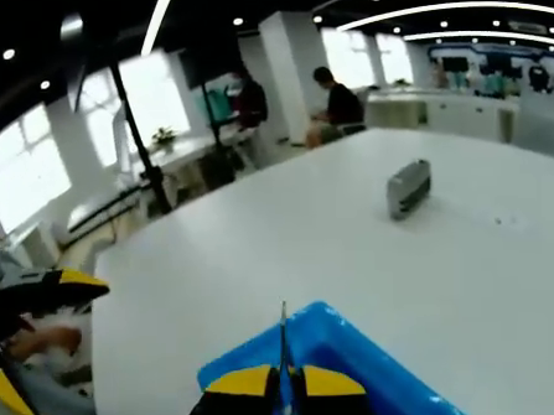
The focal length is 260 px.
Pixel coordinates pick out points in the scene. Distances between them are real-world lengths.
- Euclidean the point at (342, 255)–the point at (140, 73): 428.0 cm.
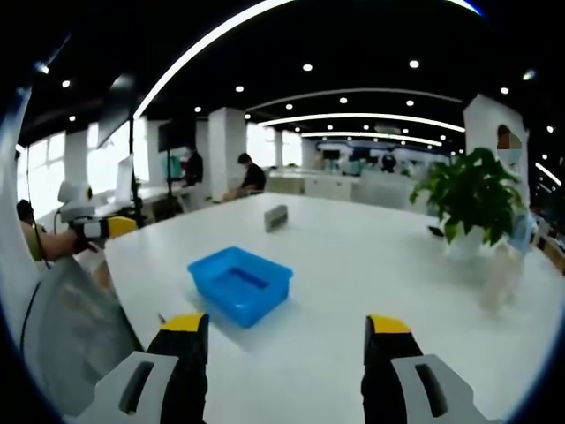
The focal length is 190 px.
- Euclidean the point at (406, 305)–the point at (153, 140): 472.6 cm.
